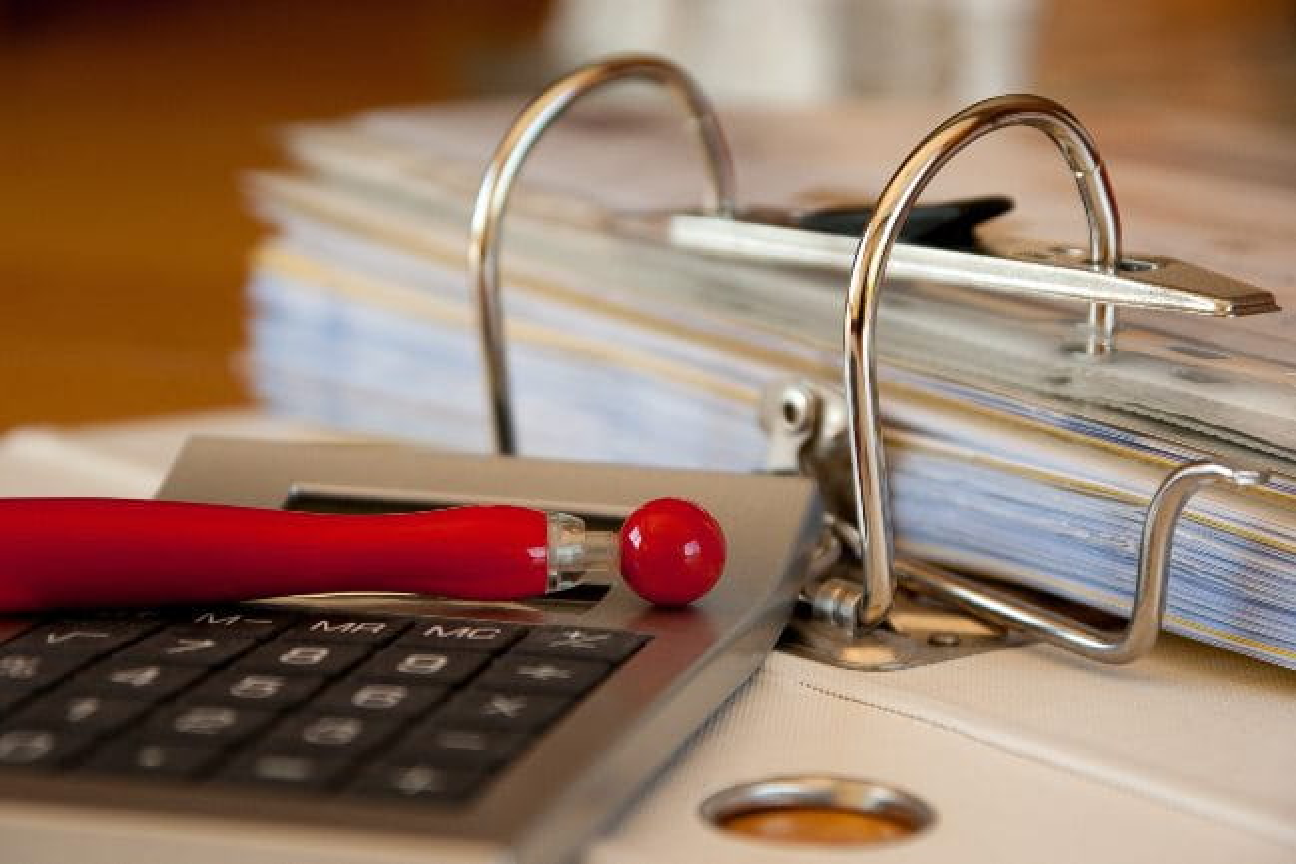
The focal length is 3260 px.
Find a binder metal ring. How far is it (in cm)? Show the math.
Location: (871, 416)
Endpoints: (951, 120), (1035, 635)
Size in pixels = sqrt((1035 - 951)^2 + (635 - 120)^2) = 522 px
True size ≈ 7.2 cm
Depth = focal length * true size / size in pixels = 3260 * 7.2 / 522 = 45.0 cm
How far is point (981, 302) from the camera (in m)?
0.498
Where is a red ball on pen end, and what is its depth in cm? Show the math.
Location: (671, 551)
Endpoints: (661, 499), (681, 605)
Size in pixels = sqrt((681 - 661)^2 + (605 - 499)^2) = 108 px
True size ≈ 1.4 cm
Depth = focal length * true size / size in pixels = 3260 * 1.4 / 108 = 42.3 cm
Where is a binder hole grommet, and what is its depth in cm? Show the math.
Location: (817, 811)
Endpoints: (701, 809), (933, 815)
Size in pixels = sqrt((933 - 701)^2 + (815 - 809)^2) = 232 px
True size ≈ 2.9 cm
Depth = focal length * true size / size in pixels = 3260 * 2.9 / 232 = 40.8 cm
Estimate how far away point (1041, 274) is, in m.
0.461
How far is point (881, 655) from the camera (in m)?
0.460
